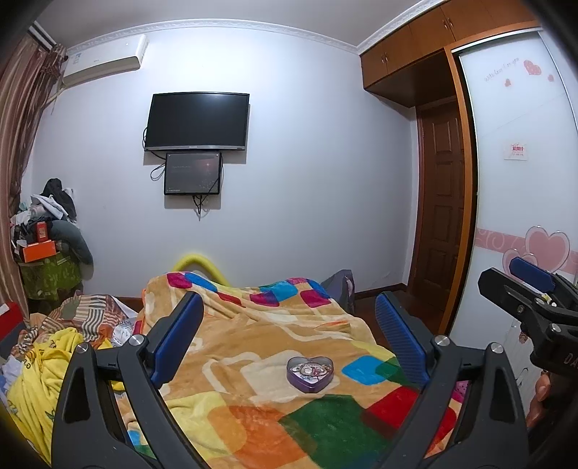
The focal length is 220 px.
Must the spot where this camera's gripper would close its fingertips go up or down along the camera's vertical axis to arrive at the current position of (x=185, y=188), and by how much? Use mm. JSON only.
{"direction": "up", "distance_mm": 324}

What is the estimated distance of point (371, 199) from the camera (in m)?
1.887

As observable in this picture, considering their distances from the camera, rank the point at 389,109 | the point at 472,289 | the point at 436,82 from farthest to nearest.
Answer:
the point at 389,109 > the point at 436,82 > the point at 472,289

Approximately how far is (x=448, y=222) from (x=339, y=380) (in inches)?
73.19

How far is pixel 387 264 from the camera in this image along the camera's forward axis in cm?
208.9

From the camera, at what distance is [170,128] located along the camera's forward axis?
122.2cm

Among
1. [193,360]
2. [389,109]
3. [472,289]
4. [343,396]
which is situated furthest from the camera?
[389,109]

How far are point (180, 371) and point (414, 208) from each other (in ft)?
7.622

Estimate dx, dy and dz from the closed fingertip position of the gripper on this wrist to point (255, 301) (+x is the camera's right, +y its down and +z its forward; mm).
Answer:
(-145, 261, 788)

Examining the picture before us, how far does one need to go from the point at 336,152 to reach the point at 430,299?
1.654 metres

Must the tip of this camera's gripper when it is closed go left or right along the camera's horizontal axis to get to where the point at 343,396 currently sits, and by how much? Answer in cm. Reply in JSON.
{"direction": "right", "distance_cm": 10.2}

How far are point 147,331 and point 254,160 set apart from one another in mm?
1293

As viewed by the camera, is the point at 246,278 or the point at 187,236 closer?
the point at 187,236

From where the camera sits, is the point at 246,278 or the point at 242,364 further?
the point at 246,278

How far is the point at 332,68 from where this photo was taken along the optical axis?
1.572 meters

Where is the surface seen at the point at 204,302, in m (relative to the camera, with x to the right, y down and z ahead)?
(-0.301, 0.248, 0.722)

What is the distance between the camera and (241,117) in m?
1.365

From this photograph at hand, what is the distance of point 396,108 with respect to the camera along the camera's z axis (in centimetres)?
184.9

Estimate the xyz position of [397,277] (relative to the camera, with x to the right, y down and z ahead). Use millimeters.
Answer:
(1185, 490, 2191)

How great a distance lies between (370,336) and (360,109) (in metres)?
1.847

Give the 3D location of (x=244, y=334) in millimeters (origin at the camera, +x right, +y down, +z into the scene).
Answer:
(-114, 261, 518)

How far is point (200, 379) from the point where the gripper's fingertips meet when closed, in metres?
0.395

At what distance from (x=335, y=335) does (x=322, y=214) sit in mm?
1241

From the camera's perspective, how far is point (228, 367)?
1.353ft

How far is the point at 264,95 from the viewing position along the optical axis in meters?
1.449

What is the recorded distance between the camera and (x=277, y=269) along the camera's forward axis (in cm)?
171.1

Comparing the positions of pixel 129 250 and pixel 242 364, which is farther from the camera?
pixel 129 250
